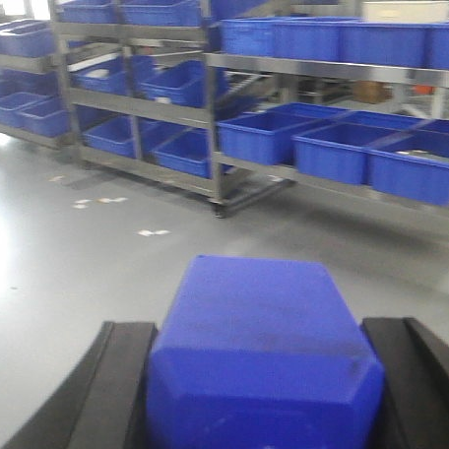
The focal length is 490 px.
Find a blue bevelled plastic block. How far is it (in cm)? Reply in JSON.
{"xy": [264, 364], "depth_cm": 8.8}
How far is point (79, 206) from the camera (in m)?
2.85
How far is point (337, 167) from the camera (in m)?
2.00
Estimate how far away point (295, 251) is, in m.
2.25
